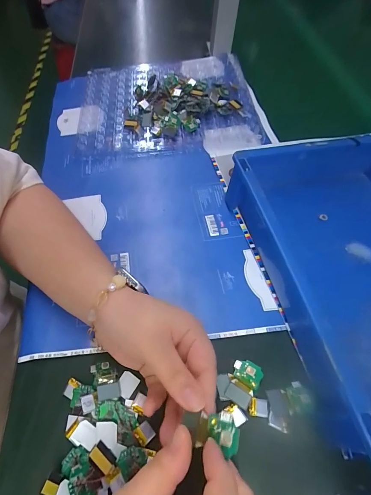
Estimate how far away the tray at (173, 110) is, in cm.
48.8
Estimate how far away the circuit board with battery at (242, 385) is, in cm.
26.1
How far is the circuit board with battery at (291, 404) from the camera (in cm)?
25.1
